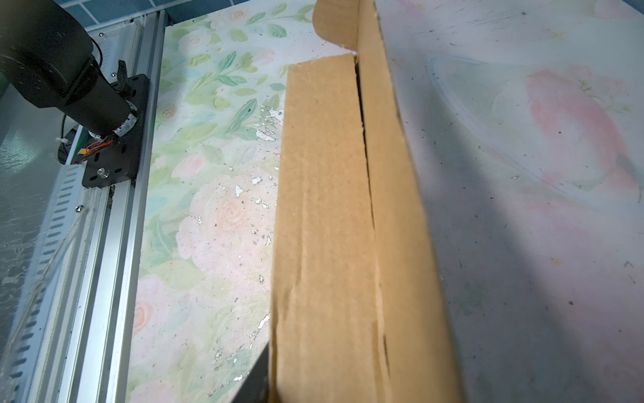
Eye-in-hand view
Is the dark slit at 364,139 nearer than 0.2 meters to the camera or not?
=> yes
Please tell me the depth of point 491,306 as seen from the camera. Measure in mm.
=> 198 millimeters
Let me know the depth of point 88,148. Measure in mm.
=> 322 millimeters
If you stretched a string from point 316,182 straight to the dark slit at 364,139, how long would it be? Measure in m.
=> 0.026 meters
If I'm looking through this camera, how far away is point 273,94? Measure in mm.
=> 338 millimeters
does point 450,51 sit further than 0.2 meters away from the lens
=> yes
